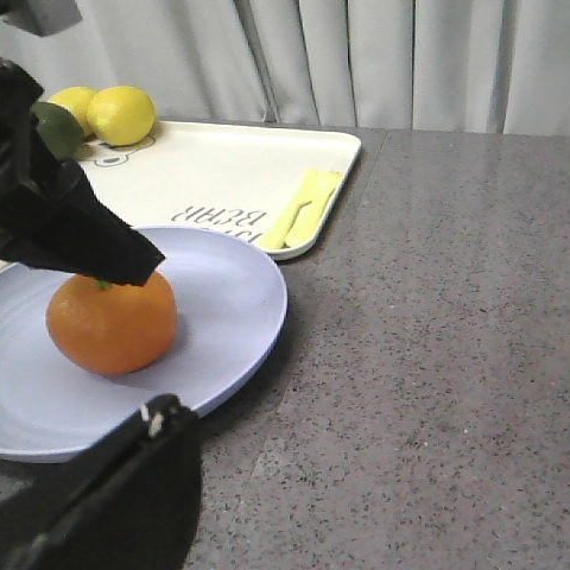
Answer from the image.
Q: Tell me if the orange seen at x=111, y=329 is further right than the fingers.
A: No.
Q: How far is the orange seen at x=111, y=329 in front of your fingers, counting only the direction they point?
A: Projected onto the approach axis, the distance from the fingertips to the orange seen at x=111, y=329 comes to 21.2cm.
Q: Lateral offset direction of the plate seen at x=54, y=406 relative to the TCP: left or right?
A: The plate seen at x=54, y=406 is positioned to the gripper's left.
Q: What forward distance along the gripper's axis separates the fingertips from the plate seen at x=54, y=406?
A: To be level with the plate seen at x=54, y=406, the gripper must still advance 20.6cm.
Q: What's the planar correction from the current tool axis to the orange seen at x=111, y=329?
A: The in-plane displacement from the gripper axis to the orange seen at x=111, y=329 amounts to 15.7cm left and 8.2cm down.
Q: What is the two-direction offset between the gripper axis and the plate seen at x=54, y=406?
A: To center the plate seen at x=54, y=406 on the tool axis, the gripper moves 19.6cm left and 13.1cm down.
